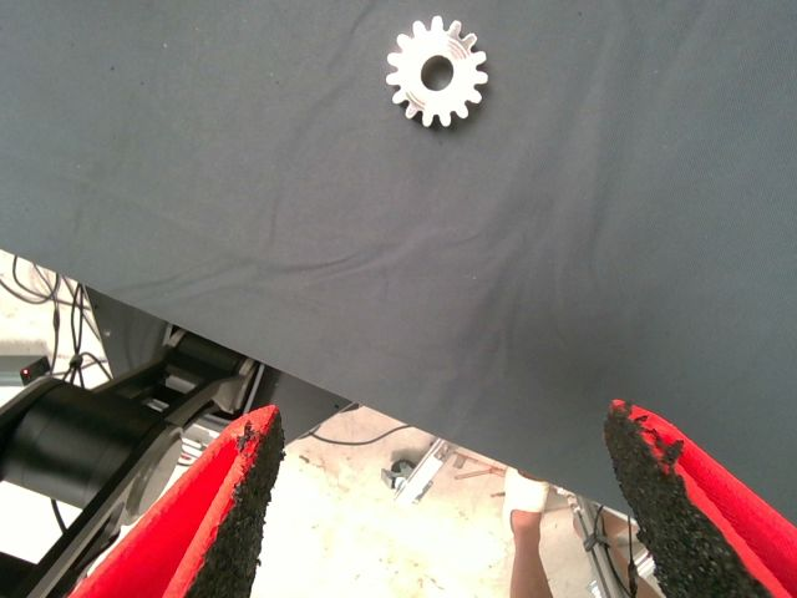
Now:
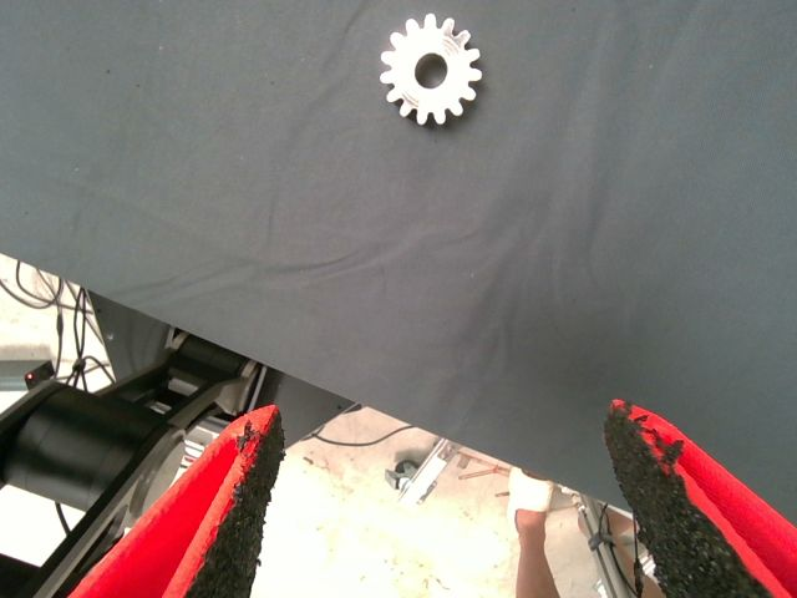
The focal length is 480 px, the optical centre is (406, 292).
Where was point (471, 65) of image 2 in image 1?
[477, 68]
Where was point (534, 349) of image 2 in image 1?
[535, 352]
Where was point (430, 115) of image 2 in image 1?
[435, 117]
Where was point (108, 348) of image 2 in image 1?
[105, 344]
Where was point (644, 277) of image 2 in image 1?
[645, 281]
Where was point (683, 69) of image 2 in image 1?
[687, 74]
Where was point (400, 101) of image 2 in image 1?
[405, 103]
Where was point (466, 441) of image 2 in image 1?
[465, 443]
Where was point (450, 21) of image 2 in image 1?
[456, 24]
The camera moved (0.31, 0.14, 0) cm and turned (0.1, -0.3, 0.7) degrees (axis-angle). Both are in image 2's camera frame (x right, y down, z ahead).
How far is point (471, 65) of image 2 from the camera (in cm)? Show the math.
Same point in image 1: (477, 68)
Lens distortion: small
Without the rotation = (477, 68) rotated by (-0.1, 0.3, -0.7) degrees = (477, 68)
Parallax in x = 477 - 471 = 6 px, too small to triangulate
Depth ≈ 26.2 cm
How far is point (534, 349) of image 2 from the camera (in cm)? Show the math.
Same point in image 1: (535, 352)
Lens distortion: small
Without the rotation = (535, 352) rotated by (-0.1, 0.3, -0.7) degrees = (538, 351)
Parallax in x = 538 - 534 = 4 px, too small to triangulate
Depth ≈ 31.6 cm
